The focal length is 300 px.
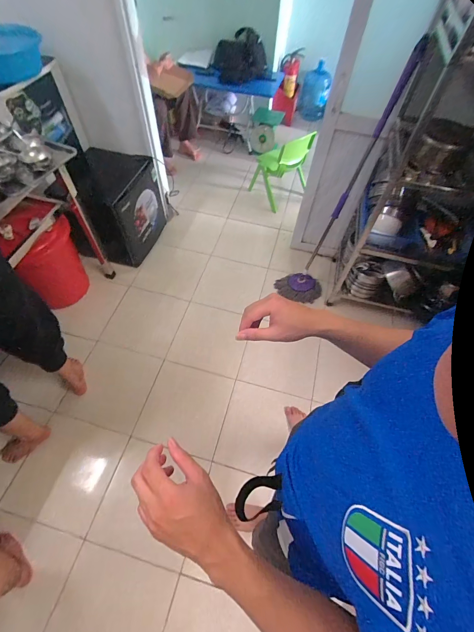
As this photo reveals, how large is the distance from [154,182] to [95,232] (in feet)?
1.545

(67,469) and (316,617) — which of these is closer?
(316,617)

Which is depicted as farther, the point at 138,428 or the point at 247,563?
the point at 138,428

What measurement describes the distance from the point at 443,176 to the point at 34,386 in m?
2.007

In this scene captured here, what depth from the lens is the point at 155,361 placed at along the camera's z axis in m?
1.559

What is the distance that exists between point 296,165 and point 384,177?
0.969 m

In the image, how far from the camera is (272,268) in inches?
77.82

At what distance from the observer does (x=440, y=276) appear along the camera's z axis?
5.110ft

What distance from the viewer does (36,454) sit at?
1.299 m

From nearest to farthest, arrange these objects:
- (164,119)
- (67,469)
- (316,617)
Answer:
(316,617), (67,469), (164,119)

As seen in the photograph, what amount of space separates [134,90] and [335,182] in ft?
3.842

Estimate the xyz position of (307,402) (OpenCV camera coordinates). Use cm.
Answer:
(35.1, 43.0, 147.8)

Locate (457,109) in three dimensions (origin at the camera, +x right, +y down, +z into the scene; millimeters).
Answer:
(850, -793, 1138)

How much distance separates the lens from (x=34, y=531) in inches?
46.64

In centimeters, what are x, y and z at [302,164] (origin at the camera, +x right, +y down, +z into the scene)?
(50.5, -116.7, 228.3)

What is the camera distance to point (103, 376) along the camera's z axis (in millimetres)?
1492

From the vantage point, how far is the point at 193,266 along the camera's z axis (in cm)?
193.4

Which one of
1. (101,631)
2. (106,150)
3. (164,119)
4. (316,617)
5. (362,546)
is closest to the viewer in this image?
(362,546)

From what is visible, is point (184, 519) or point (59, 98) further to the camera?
point (59, 98)

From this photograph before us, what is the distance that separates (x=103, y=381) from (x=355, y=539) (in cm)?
146.0

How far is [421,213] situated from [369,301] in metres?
0.519

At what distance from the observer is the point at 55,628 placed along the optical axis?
103.1 centimetres

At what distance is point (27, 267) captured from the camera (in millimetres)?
1519
